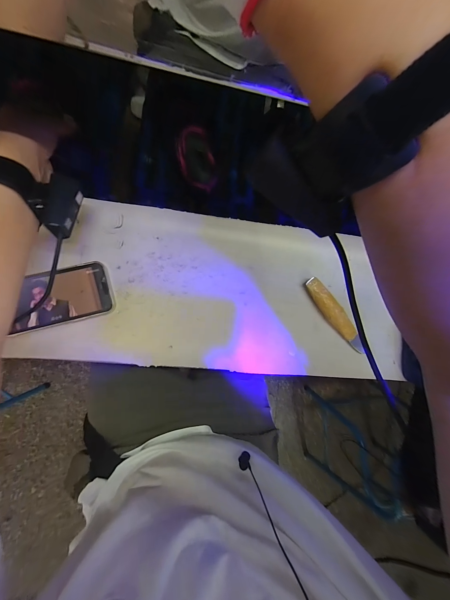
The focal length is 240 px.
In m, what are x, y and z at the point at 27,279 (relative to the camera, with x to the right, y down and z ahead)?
(-0.285, -0.030, 0.344)

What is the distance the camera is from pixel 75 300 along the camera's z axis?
35.4cm

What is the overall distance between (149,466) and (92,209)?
1.345ft

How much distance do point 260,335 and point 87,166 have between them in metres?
0.411

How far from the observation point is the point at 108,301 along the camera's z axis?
0.362 m

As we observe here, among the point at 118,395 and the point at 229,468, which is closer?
the point at 229,468

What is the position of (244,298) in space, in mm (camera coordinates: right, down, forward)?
(33, -3, 405)

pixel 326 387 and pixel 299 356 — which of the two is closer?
pixel 299 356

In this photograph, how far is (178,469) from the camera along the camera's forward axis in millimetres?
356

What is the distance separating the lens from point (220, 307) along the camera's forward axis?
0.402 meters

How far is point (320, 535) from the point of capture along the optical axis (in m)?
0.232

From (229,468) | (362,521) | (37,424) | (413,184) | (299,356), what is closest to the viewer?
(413,184)

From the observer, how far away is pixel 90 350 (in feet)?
1.181

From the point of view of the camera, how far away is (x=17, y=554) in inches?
36.30

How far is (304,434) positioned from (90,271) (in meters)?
1.227

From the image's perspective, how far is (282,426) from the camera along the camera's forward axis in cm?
114.7

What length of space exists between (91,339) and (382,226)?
383 millimetres

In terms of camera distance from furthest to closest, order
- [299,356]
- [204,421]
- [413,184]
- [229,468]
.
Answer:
1. [204,421]
2. [299,356]
3. [229,468]
4. [413,184]

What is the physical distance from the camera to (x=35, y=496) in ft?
3.099

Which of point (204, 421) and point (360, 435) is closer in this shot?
point (204, 421)

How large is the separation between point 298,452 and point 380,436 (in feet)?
1.350

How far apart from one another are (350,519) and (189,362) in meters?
1.404

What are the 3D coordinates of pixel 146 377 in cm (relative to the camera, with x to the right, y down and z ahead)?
(-18.4, 18.0, 55.7)
